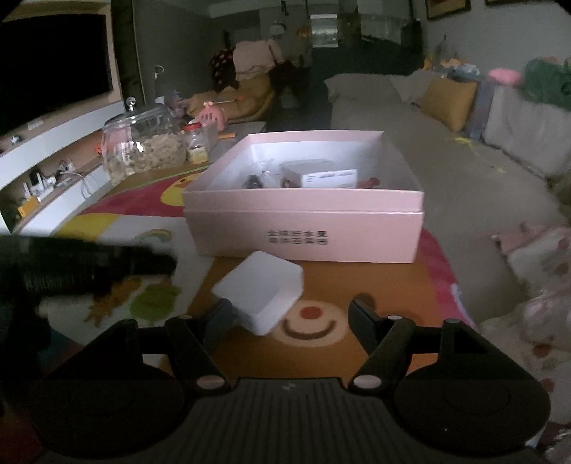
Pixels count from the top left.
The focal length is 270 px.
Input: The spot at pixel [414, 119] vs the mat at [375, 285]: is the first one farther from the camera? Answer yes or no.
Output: Yes
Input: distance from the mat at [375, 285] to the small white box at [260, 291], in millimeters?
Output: Approximately 89 mm
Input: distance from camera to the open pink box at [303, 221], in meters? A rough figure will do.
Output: Approximately 0.21 m
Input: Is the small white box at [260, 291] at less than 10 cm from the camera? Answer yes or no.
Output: No
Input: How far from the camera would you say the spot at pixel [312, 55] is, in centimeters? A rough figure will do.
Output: Approximately 179 cm
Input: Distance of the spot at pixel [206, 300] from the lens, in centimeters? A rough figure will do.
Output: Approximately 20 cm
